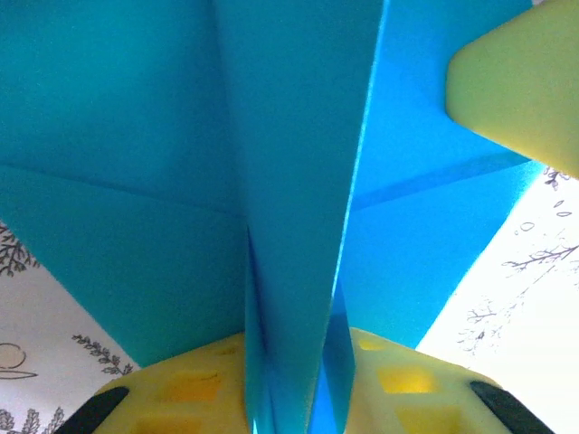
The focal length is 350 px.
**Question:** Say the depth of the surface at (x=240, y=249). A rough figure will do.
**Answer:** 85 mm

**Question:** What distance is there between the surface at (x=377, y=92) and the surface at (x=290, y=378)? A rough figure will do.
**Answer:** 69 mm

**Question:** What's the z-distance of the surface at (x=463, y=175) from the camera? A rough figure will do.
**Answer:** 92 mm

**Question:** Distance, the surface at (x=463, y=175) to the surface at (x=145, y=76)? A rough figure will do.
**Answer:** 79 mm

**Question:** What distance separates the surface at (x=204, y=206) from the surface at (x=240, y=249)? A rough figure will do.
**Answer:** 13 mm

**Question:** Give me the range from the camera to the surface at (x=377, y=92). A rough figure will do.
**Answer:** 79 mm

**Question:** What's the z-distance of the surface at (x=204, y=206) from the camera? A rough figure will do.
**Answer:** 81 mm

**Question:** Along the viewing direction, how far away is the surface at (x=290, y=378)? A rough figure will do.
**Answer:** 83 mm

